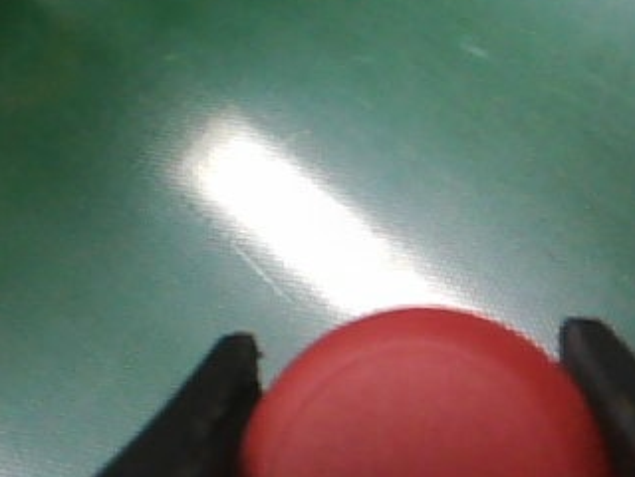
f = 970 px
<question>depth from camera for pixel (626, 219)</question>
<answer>17.2 cm</answer>
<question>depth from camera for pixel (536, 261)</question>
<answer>17.4 cm</answer>
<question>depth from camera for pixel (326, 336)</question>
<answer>10.2 cm</answer>
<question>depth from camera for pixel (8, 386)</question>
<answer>19.3 cm</answer>
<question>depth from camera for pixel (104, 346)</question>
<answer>19.0 cm</answer>
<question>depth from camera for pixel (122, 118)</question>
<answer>19.9 cm</answer>
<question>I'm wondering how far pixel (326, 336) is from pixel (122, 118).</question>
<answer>11.1 cm</answer>
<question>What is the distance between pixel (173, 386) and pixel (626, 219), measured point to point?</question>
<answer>8.7 cm</answer>
